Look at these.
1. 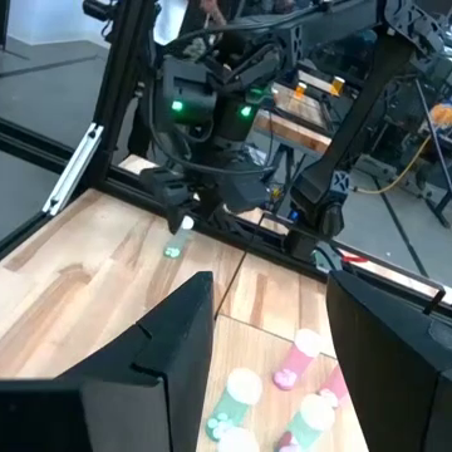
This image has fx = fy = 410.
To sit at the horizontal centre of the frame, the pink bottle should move left.
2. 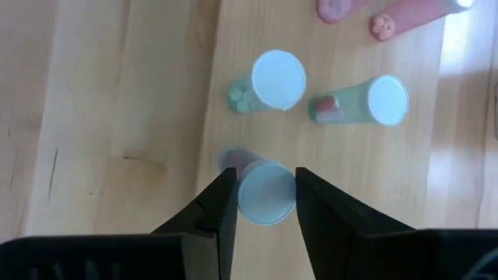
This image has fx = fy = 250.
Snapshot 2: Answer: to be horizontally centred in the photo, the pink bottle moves left.
